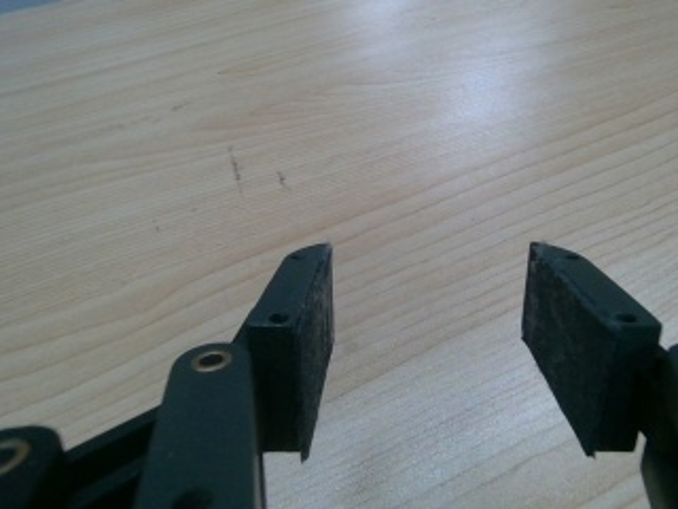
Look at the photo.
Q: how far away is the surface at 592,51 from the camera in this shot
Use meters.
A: 0.274 m
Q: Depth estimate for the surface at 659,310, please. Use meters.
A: 0.164 m
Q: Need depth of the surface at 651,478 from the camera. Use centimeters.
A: 6.5 cm
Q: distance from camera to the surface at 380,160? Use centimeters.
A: 23.4 cm
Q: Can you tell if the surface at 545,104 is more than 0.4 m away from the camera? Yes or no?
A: no
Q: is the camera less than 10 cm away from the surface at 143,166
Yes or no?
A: no
